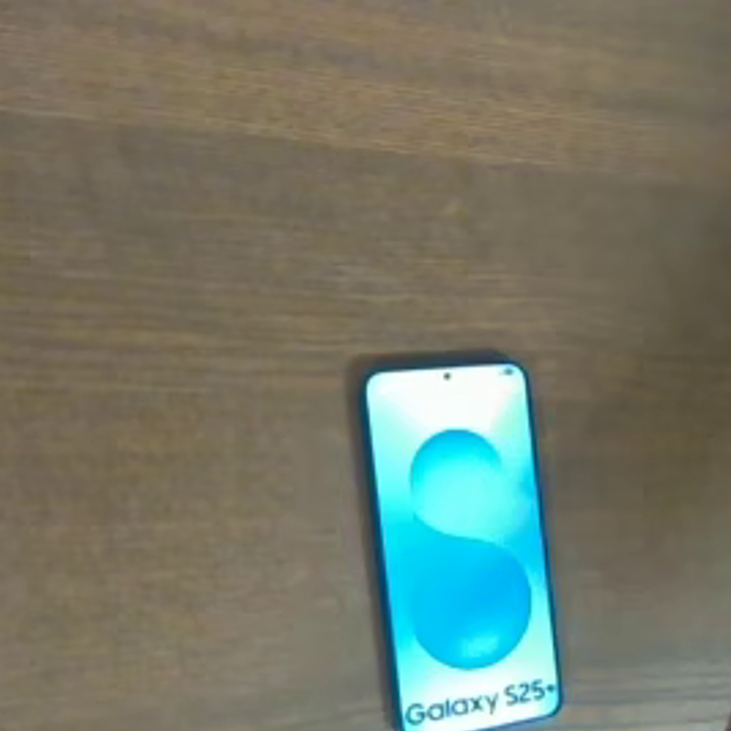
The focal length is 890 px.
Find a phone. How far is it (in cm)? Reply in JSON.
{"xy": [464, 579], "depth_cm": 38.2}
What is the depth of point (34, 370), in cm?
33.4
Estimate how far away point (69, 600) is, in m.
0.335
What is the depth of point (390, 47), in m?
0.388
